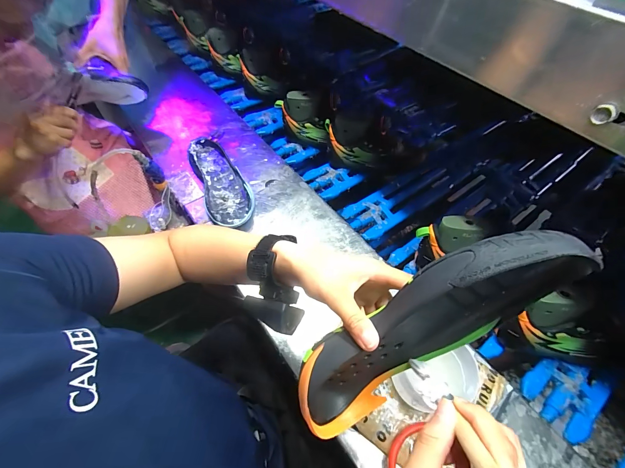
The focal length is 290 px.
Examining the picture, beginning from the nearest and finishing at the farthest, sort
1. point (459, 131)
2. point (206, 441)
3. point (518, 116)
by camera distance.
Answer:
point (206, 441) < point (518, 116) < point (459, 131)

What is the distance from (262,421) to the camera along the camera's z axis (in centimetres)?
41.3

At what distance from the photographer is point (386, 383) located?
40.9 cm

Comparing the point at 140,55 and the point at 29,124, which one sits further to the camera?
the point at 140,55

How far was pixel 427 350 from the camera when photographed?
0.266 m

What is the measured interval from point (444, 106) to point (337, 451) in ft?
3.137

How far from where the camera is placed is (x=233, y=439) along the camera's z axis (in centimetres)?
27.8

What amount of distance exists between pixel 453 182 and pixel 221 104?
654mm

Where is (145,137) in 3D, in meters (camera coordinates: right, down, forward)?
(-0.409, -0.236, 0.715)

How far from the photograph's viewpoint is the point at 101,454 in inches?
6.67

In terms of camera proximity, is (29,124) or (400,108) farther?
(400,108)

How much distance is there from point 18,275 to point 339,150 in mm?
595

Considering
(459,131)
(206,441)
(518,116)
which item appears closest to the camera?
(206,441)

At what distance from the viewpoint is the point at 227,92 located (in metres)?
0.896

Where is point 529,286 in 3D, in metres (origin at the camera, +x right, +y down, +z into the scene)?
(0.163, 0.039, 0.220)

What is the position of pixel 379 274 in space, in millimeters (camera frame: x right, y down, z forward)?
(60, 37, 264)

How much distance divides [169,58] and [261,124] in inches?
28.01

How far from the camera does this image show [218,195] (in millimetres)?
595

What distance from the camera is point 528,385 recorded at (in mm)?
455

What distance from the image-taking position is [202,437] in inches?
9.07

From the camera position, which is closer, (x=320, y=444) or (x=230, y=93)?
(x=320, y=444)

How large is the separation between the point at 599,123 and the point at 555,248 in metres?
0.151

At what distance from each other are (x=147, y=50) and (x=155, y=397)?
1.426 metres
